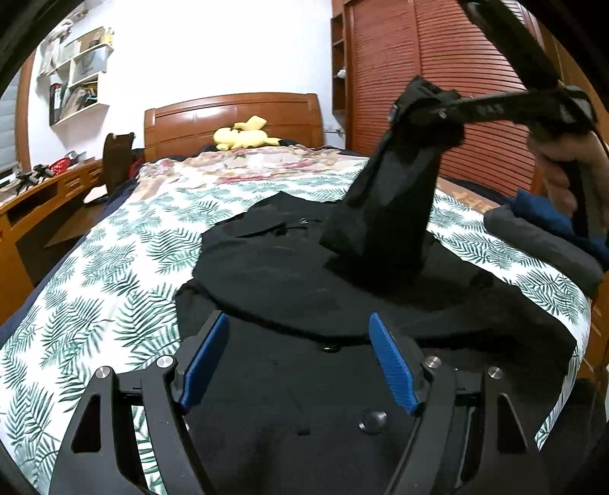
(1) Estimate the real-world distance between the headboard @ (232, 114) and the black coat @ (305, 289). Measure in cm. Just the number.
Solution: 172.6
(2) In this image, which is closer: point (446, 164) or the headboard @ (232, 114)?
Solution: point (446, 164)
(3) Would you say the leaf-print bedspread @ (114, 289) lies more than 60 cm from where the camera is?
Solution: No.
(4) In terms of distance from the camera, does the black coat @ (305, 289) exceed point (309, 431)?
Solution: Yes.
